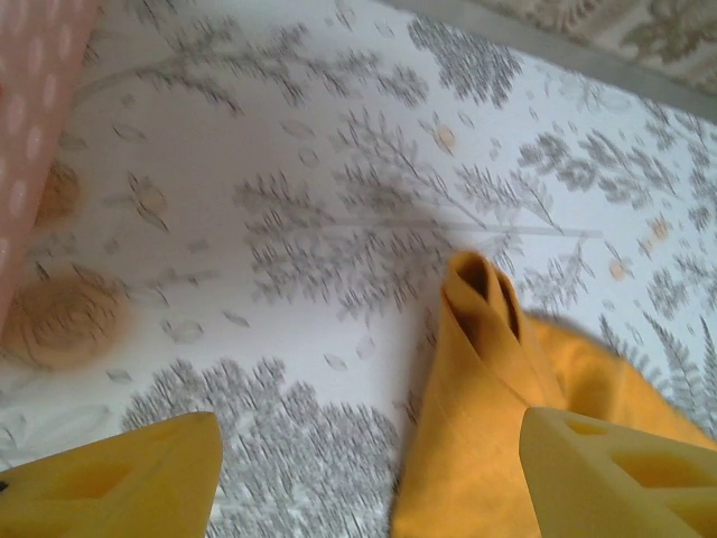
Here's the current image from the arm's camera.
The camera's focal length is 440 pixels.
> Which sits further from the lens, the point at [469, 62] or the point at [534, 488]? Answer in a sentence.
Between the point at [534, 488] and the point at [469, 62], the one lying at greater depth is the point at [469, 62].
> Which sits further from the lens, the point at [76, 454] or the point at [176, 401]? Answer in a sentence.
Between the point at [176, 401] and the point at [76, 454], the one lying at greater depth is the point at [176, 401].
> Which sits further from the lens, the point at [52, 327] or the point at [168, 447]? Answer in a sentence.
Between the point at [168, 447] and the point at [52, 327], the one lying at greater depth is the point at [52, 327].
